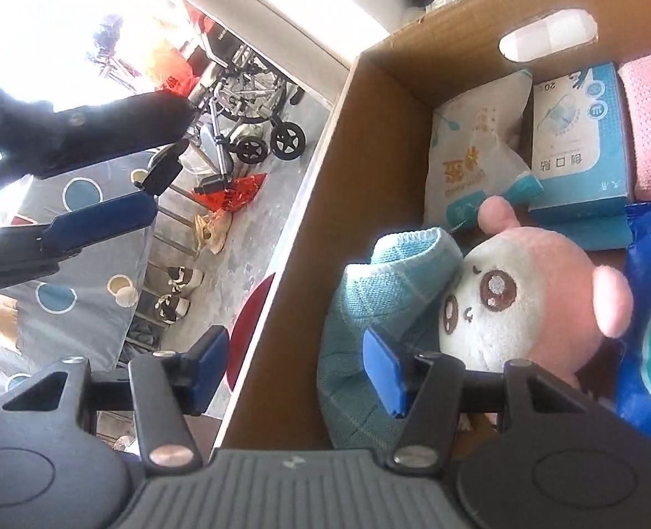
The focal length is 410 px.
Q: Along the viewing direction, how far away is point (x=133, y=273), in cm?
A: 211.4 cm
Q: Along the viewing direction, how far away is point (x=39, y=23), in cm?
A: 181.6 cm
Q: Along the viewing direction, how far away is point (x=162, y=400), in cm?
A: 7.3 cm
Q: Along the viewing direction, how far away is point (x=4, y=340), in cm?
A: 127.0 cm
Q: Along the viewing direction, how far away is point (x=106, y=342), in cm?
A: 200.6 cm
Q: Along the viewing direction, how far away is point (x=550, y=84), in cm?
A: 27.1 cm
